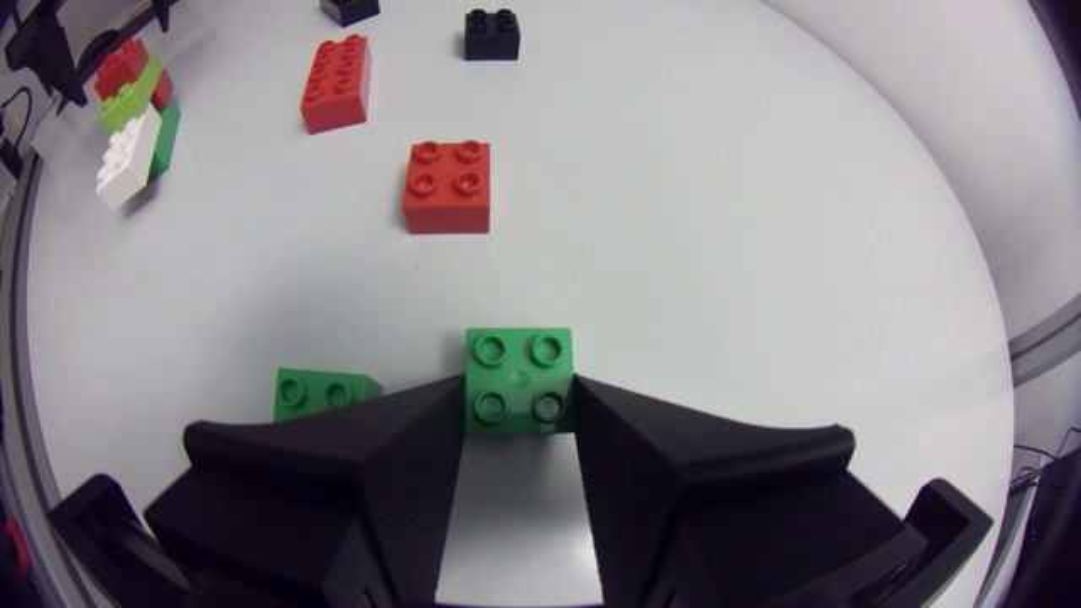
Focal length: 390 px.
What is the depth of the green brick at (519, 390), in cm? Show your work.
Physical size ≈ 3.0 cm
Edge pixels: (519, 328), (519, 433)
Apparent size = 433 - 328 = 105 px
Depth = focal length · physical size / apparent size = 390 · 3.0 / 105 = 11.1 cm
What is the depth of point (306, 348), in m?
0.12
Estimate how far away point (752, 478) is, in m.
0.04
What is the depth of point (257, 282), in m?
0.13
